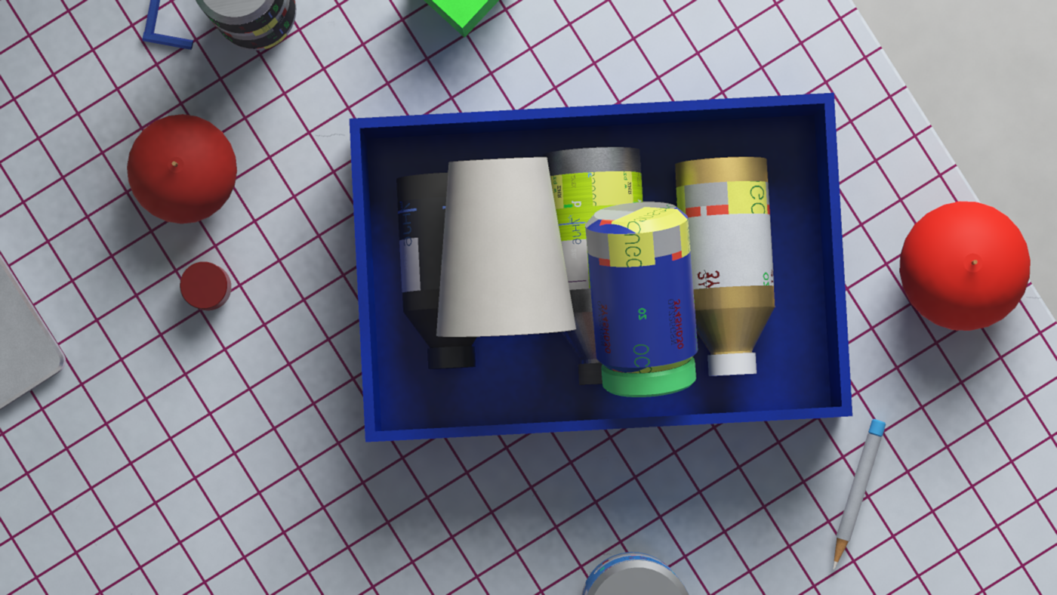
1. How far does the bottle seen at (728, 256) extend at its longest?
0.14 meters
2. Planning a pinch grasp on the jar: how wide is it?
0.06 meters
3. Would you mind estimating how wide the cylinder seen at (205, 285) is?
0.03 meters
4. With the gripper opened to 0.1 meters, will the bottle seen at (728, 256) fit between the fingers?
yes
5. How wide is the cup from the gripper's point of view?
0.07 meters
